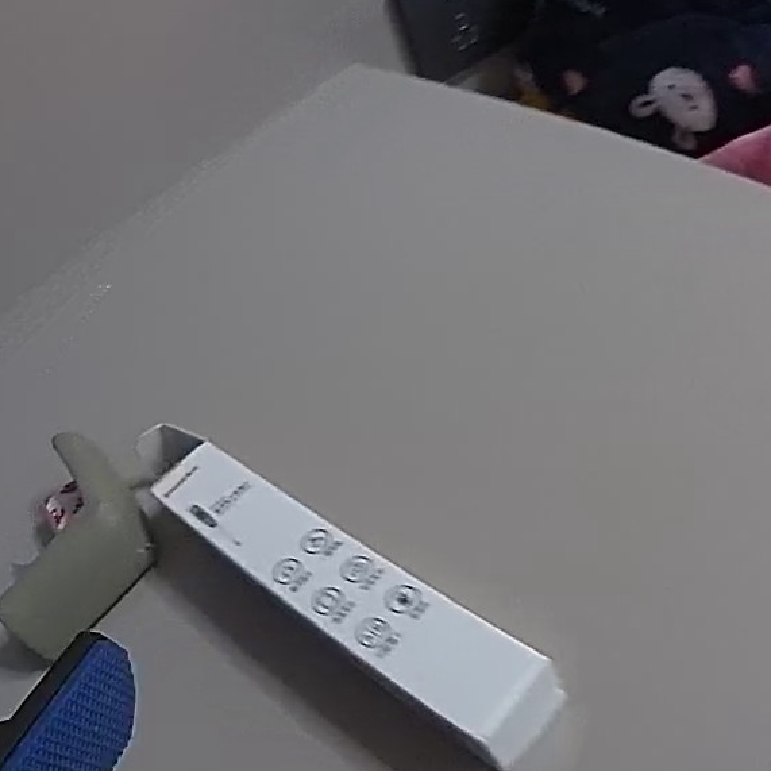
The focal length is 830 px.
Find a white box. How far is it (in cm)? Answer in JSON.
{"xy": [412, 636], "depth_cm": 20.0}
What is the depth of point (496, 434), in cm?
27.3
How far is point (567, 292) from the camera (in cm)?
31.1
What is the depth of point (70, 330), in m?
0.389
